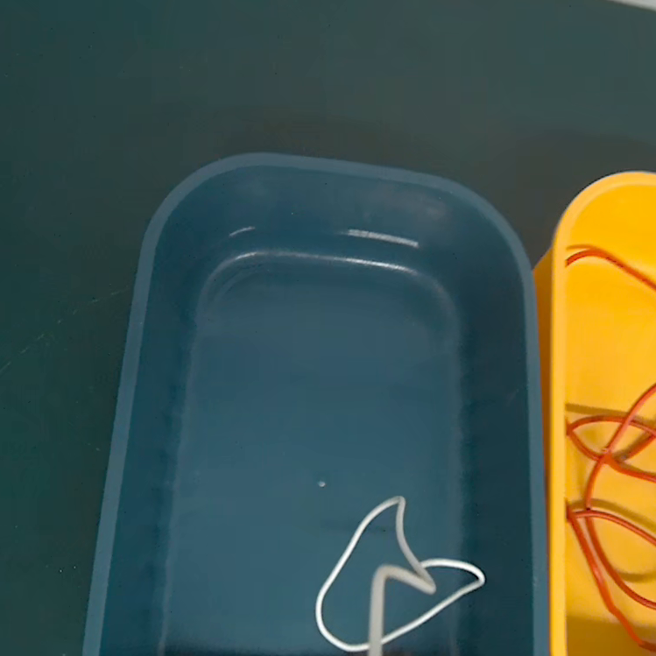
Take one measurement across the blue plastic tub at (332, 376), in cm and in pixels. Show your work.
Actual size ≈ 16.5 cm
Opposite edges: (102, 503), (543, 538)
Size in the image = √((543 − 102)² + (538 − 503)²) = 442 px
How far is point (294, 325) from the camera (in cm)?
29.9
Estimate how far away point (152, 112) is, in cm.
32.0
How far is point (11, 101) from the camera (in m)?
0.31
